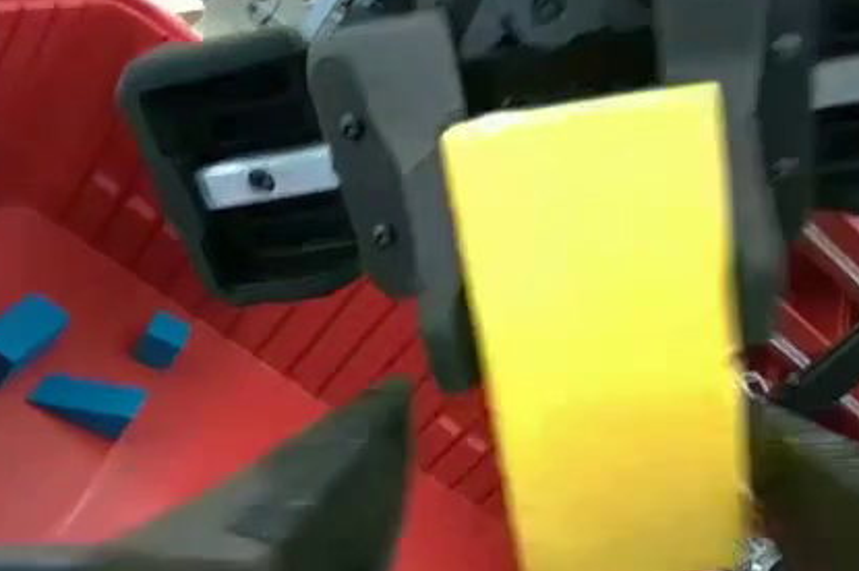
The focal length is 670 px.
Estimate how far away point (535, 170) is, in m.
0.076
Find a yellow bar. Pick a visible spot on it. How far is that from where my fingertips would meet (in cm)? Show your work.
Where the fingertips would meet: pixel (569, 404), depth ≈ 11.0 cm
Yellow bar: pixel (603, 323), depth ≈ 7.8 cm
Forward = object depth − fingertip depth = 7.8 − 11.0 = -3.2 cm
Right of the fingertips ≈ 0.1 cm
Down from the fingertips ≈ -1.5 cm
Straight-line distance = √(forward² + right² + down²) = √((-3.2)² + 0.1² + (-1.5)²) = 3.5 cm
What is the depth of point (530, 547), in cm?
8.6
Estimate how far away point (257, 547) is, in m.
0.058
